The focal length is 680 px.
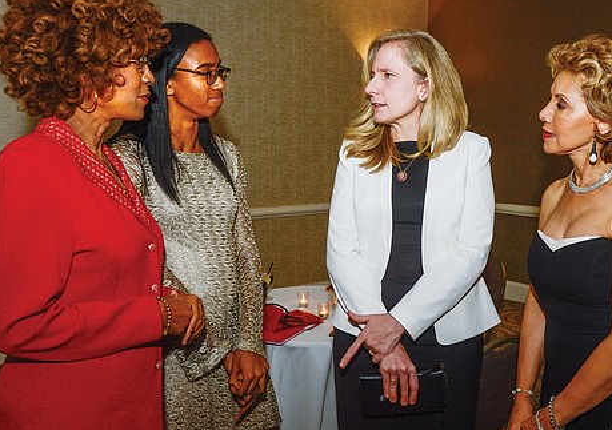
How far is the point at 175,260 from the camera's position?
1.96 meters

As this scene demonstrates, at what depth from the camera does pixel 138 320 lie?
1529 millimetres

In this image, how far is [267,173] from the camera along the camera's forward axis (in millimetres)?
6078

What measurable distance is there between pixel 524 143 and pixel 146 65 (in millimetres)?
5375

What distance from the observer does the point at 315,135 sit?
21.0 feet

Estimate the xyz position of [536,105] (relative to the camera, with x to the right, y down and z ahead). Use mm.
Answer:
(2171, -1030, 6286)

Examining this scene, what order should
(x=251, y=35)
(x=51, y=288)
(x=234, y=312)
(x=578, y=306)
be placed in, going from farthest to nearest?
(x=251, y=35) > (x=234, y=312) > (x=578, y=306) > (x=51, y=288)

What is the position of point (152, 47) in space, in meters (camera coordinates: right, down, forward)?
(-0.37, -0.40, 1.66)

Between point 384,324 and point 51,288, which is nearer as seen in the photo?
point 51,288

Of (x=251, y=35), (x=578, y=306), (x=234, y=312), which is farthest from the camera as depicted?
(x=251, y=35)

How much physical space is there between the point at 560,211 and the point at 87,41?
4.19ft

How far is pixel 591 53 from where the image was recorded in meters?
1.72

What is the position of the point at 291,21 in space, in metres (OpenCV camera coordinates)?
(-0.13, -1.72, 6.11)

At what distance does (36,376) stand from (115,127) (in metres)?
3.97

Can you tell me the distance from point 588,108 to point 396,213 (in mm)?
626

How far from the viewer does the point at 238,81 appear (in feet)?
19.0

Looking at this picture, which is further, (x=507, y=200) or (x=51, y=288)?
(x=507, y=200)

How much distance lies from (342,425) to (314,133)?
4.47 meters

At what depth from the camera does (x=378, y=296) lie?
2.03 meters

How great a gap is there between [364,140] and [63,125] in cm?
95

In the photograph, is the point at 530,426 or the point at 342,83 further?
the point at 342,83

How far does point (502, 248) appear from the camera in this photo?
6.67 m

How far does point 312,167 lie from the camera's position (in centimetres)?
641
